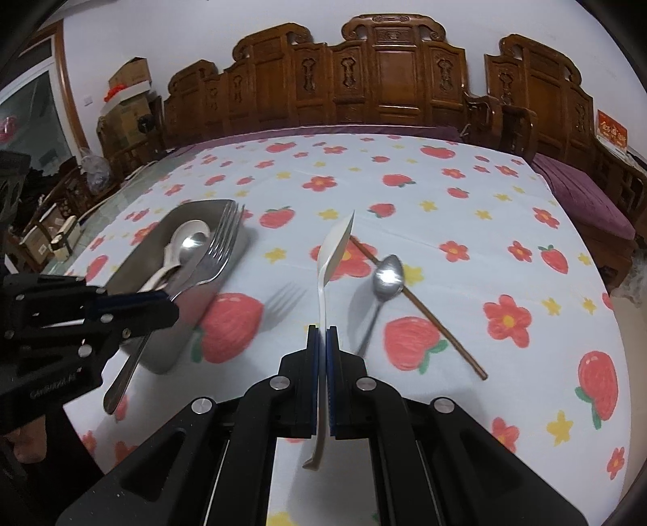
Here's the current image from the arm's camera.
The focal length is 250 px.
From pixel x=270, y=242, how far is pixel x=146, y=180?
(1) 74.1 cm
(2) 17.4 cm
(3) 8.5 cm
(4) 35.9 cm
(1) 74.1 cm
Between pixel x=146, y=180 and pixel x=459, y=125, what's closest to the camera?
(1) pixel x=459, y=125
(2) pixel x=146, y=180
(2) pixel x=146, y=180
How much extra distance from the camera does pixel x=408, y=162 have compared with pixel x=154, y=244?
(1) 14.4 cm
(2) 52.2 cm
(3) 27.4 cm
(1) 14.4 cm
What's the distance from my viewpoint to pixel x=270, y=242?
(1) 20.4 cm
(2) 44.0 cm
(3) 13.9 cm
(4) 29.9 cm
(4) 29.9 cm
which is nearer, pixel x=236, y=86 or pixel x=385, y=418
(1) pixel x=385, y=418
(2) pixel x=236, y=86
(1) pixel x=385, y=418
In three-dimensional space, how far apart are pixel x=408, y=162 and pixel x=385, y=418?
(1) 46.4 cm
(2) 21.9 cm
(1) 46.4 cm
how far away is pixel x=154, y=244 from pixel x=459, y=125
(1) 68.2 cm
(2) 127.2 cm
(2) 127.2 cm
